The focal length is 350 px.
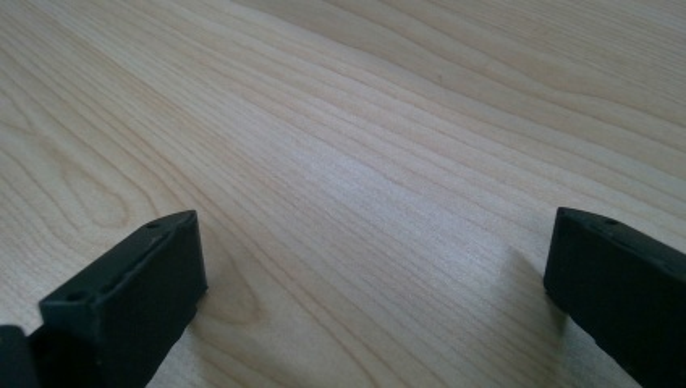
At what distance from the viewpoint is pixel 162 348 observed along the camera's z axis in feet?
0.220

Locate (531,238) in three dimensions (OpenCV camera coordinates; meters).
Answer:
(0.059, 0.014, 0.109)

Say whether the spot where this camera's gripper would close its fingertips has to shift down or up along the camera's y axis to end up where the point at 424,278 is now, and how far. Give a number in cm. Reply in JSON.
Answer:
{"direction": "down", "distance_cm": 1.8}

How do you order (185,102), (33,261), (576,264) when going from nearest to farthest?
(576,264) < (33,261) < (185,102)

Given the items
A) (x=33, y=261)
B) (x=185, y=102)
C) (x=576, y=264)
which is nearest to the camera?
(x=576, y=264)

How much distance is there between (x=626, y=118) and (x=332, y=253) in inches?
4.68

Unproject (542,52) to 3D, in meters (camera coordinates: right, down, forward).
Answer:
(0.081, -0.057, 0.142)

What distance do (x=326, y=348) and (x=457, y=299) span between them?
0.130 feet

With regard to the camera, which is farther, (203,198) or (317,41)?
(317,41)

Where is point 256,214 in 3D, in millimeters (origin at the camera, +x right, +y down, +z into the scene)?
(-27, 6, 111)

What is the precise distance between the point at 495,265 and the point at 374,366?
0.046m

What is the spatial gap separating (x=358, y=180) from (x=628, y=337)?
7.7cm

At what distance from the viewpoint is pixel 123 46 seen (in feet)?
0.461

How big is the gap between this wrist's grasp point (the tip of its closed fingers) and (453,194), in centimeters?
2.8

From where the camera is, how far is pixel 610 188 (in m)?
0.116

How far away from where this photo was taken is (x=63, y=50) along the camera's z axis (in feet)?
0.456

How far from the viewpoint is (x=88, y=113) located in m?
0.126

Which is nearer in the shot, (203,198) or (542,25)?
(203,198)

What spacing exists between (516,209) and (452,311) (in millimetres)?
40

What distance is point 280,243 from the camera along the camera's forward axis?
0.351ft

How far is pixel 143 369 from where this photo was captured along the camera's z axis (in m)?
0.061

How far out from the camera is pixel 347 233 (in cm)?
10.9

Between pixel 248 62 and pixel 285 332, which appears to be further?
pixel 248 62

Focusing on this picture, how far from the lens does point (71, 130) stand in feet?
0.403

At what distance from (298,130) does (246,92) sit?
2.6 centimetres

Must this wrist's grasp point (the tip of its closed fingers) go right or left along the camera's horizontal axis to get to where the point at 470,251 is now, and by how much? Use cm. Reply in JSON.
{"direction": "right", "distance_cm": 3.0}

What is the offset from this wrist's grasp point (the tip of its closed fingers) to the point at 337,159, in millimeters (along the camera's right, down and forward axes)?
(-11, -18, 7)
